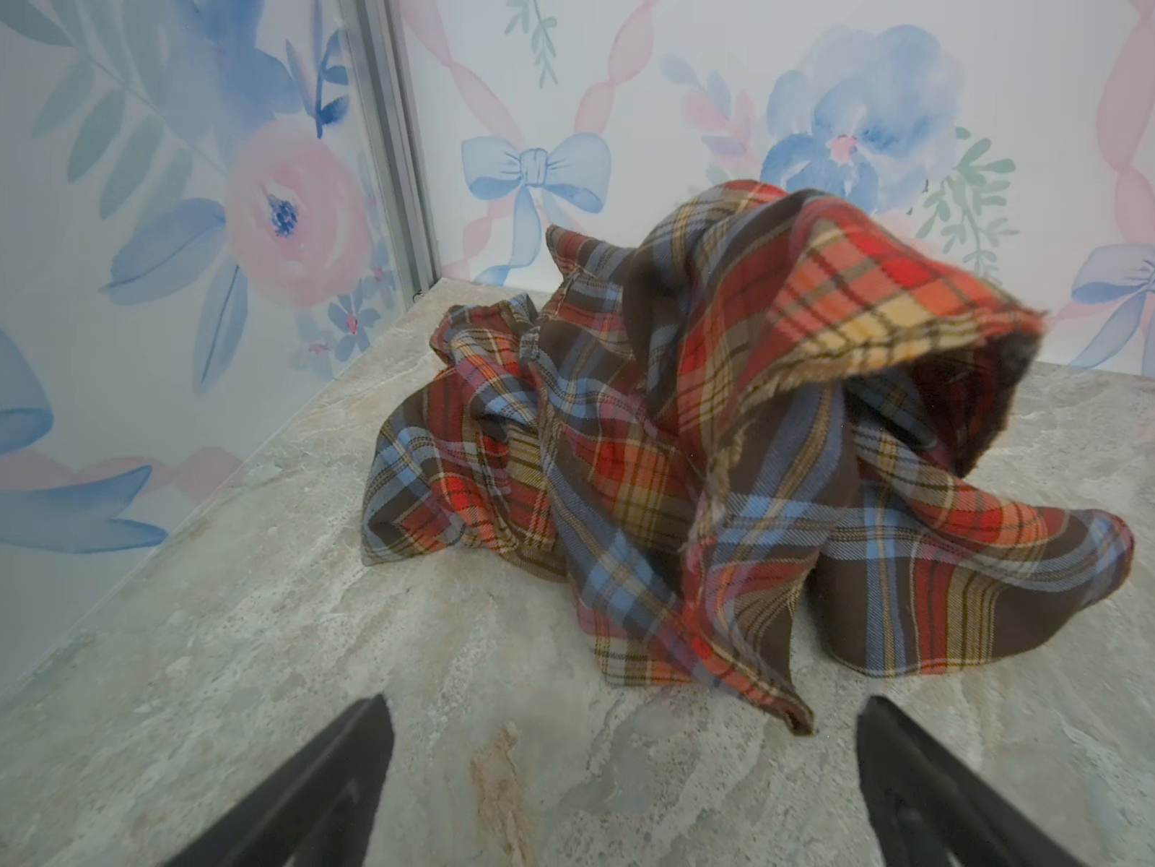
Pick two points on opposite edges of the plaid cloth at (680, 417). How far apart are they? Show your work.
True size ≈ 33.4 cm
Opposite edges: (459, 308), (1074, 613)
Apparent size = √((1074 - 459)² + (613 - 308)²) = 686 px
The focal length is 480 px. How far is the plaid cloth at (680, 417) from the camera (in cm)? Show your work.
Distance = focal length × true size / apparent size = 480 × 33.4 / 686 = 23.4 cm
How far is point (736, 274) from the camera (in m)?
0.158
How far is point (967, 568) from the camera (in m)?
0.209
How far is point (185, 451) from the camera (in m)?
0.309
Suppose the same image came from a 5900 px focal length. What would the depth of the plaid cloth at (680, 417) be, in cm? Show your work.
Distance = focal length × true size / apparent size = 5900 × 33.4 / 686 = 287.3 cm
